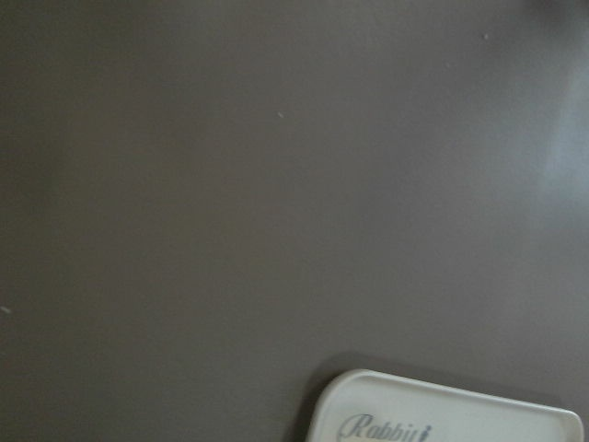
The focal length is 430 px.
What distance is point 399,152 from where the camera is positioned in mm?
307

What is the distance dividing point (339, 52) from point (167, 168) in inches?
5.27

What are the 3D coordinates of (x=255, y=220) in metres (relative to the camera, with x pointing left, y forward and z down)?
(0.025, 0.267, -0.002)

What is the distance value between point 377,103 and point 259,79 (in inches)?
3.42

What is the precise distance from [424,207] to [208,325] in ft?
0.584

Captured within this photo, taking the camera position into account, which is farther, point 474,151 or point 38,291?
point 474,151

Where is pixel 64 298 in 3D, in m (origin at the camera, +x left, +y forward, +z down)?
(0.122, 0.227, 0.040)

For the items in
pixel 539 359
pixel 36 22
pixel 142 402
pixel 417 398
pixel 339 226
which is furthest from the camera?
pixel 539 359

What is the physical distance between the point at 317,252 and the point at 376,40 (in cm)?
15.0

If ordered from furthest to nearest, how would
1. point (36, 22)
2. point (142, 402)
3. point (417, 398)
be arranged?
1. point (417, 398)
2. point (142, 402)
3. point (36, 22)

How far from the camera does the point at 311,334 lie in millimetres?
291

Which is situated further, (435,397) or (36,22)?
(435,397)

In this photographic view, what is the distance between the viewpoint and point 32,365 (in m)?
0.224

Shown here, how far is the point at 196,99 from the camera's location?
9.65 inches

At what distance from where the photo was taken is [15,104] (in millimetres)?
209

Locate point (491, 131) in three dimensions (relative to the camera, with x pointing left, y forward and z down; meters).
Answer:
(-0.157, 0.342, -0.074)

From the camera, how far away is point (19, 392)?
223 millimetres

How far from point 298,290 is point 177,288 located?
0.259ft

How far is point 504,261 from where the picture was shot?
0.363 m

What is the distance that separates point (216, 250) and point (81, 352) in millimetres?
91

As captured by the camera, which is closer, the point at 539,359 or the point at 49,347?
the point at 49,347

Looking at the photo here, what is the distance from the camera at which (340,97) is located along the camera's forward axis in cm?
28.3

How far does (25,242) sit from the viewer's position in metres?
0.217
